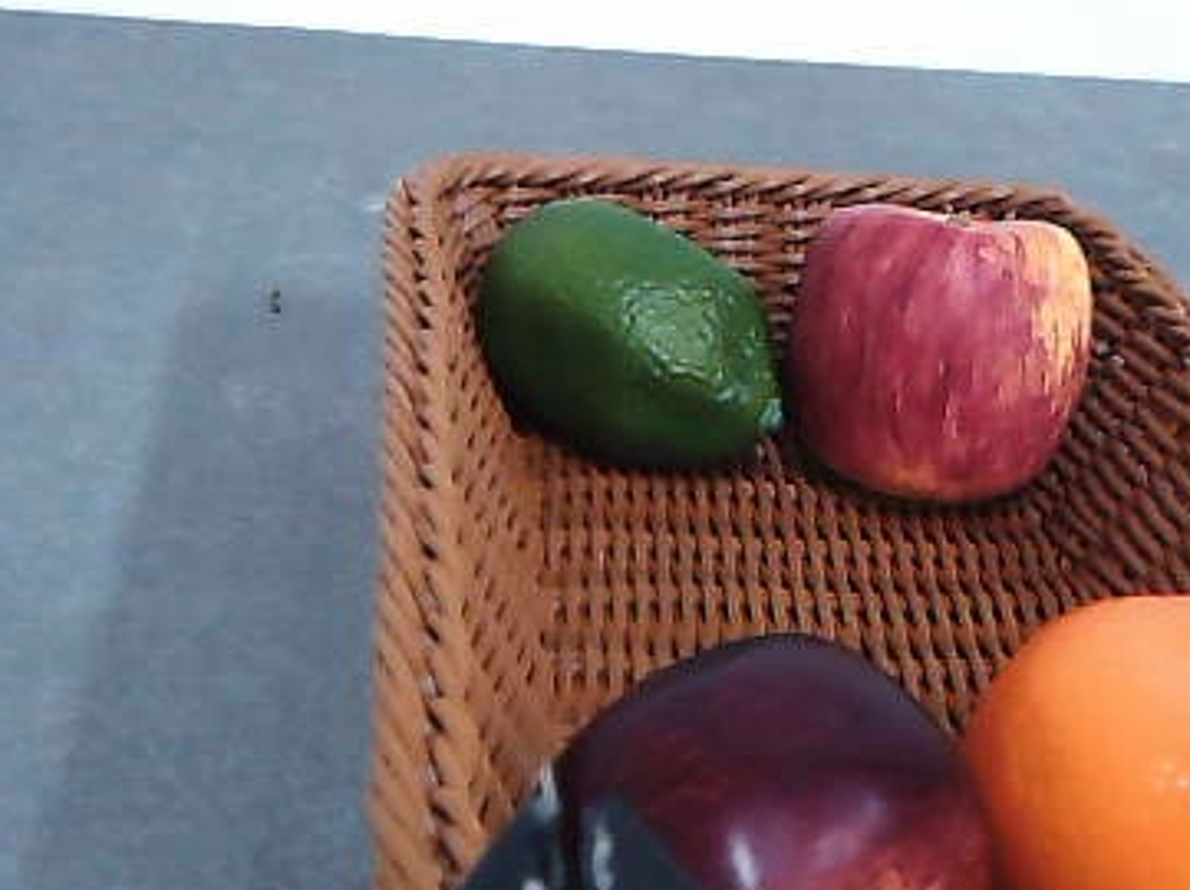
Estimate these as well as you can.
What's the minimum gripper opening that fits around the red apple @ <944, 327>? Roughly is fine.

0.07 metres

How far is the red apple @ <944, 327> away from the basket @ <548, 575>? Roughly is fine.

0.10 metres

